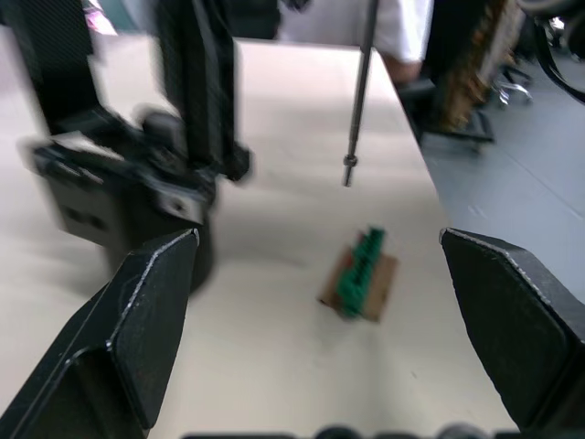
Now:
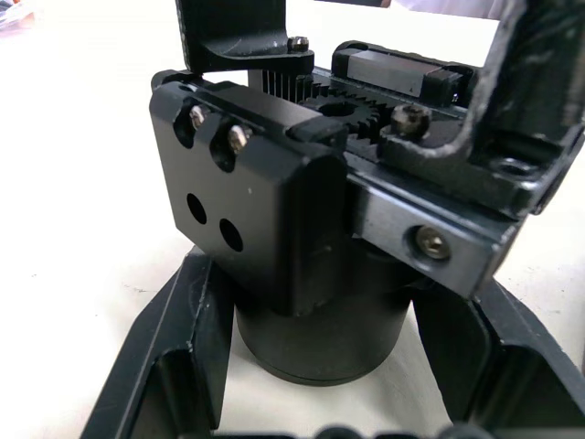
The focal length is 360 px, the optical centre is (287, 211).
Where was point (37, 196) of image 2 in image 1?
out of view
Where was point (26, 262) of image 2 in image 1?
out of view
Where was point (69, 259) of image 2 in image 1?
out of view
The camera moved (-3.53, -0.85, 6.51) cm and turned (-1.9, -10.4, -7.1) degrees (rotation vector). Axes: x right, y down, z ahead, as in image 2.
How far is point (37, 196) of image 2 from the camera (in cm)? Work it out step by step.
Match in image 1: out of view, so can't triangulate
Depth ≈ 14.7 cm
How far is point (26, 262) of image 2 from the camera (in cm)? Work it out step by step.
Match in image 1: out of view, so can't triangulate
Depth ≈ 11.7 cm
